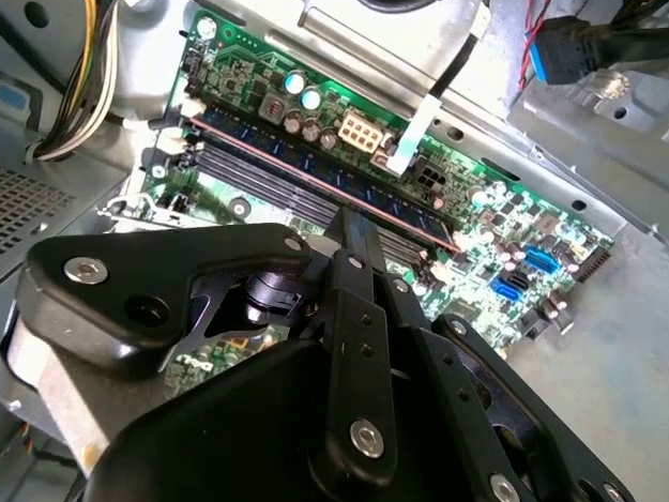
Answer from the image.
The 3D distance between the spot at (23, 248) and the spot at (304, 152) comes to 117 millimeters.
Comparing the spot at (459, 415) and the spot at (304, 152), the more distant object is the spot at (304, 152).
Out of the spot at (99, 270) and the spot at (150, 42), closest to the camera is the spot at (99, 270).
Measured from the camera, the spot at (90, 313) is 62 millimeters away.
